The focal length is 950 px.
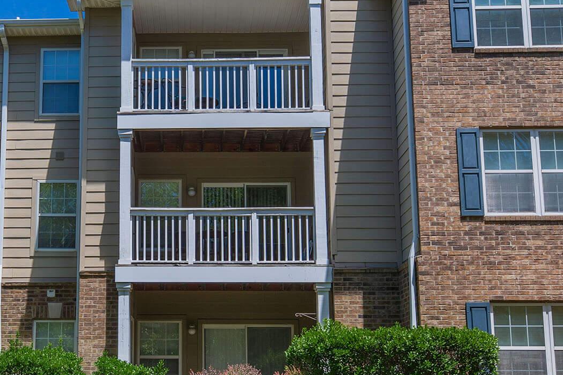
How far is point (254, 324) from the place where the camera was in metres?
18.5

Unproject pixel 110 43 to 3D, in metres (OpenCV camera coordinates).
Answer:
(-3.33, -2.81, 18.57)

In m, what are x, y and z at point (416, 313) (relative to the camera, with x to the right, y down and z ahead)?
(2.18, 2.04, 15.39)

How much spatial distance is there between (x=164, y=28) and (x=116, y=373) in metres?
7.69

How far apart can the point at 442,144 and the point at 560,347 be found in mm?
3767

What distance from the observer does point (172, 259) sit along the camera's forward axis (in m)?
16.9

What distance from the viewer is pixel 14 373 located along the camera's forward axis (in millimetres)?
14147

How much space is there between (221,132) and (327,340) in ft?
17.4

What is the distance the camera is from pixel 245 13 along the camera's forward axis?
60.9ft

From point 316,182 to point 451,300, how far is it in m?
3.27

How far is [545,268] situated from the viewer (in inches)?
602

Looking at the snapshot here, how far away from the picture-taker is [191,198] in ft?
62.3

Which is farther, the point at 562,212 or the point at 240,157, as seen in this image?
the point at 240,157

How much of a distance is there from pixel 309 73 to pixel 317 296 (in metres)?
4.07

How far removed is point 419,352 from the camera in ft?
44.1

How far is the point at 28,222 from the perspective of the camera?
1834cm

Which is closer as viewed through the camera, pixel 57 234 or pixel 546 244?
pixel 546 244

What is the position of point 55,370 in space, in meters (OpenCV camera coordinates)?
(-3.38, 2.74, 14.20)

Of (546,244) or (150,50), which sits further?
(150,50)

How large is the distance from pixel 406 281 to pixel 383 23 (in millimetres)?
4967

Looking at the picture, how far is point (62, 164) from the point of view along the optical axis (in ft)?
61.1
